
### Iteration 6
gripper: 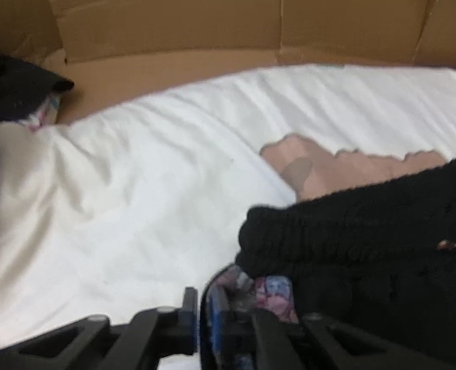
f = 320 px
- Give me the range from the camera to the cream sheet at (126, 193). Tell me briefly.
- The cream sheet at (126, 193) sits 0.219 meters from the camera.
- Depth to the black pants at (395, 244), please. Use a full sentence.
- The distance from the camera to the black pants at (395, 244) is 0.187 meters.

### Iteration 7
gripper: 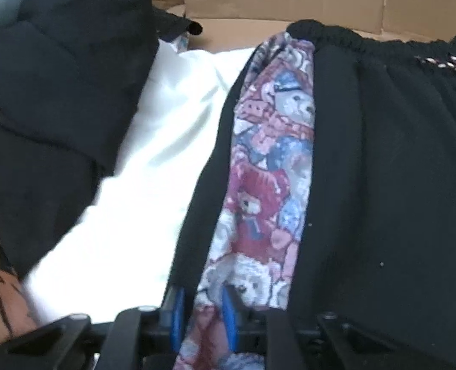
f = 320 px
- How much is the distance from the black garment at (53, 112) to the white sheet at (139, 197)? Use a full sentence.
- A string stretched from the black garment at (53, 112) to the white sheet at (139, 197) would measure 0.076 meters.
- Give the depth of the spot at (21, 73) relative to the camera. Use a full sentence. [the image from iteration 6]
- Looking through the camera, the spot at (21, 73) is about 0.267 meters away.
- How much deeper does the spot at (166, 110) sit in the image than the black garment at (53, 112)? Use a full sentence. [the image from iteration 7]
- The difference in camera distance, the spot at (166, 110) minus the black garment at (53, 112), is 0.049 meters.
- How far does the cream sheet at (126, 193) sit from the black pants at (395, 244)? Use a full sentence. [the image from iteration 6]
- The distance from the black pants at (395, 244) to the cream sheet at (126, 193) is 0.189 meters.
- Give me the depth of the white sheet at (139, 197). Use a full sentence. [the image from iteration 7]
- The white sheet at (139, 197) is at a depth of 0.180 meters.
